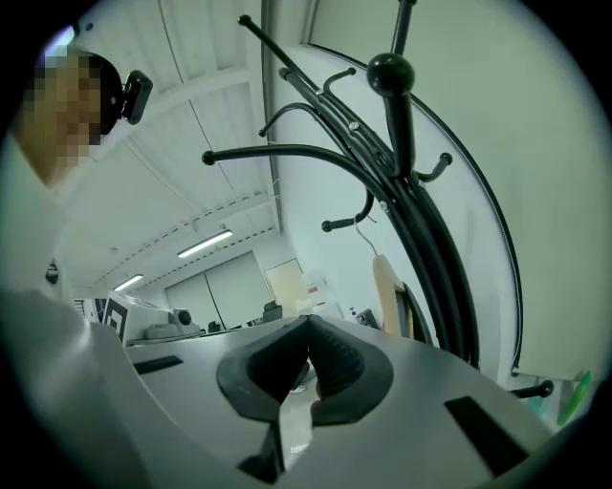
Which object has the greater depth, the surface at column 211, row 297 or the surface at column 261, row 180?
surface at column 211, row 297
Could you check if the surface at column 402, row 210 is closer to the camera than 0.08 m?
No
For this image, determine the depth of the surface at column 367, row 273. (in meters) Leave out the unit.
0.82
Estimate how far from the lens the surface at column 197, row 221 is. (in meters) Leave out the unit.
2.30
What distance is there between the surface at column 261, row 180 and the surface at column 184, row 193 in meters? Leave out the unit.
1.21
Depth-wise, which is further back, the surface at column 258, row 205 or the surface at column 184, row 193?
surface at column 258, row 205
